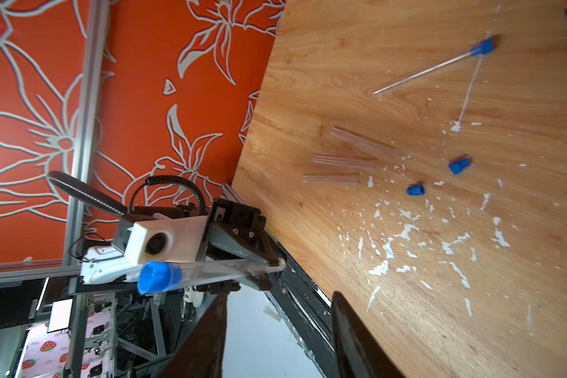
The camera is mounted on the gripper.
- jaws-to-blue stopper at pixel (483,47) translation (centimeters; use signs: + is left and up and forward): (-26.6, 11.2, 26.4)
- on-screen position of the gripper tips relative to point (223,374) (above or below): above
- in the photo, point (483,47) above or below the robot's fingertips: above
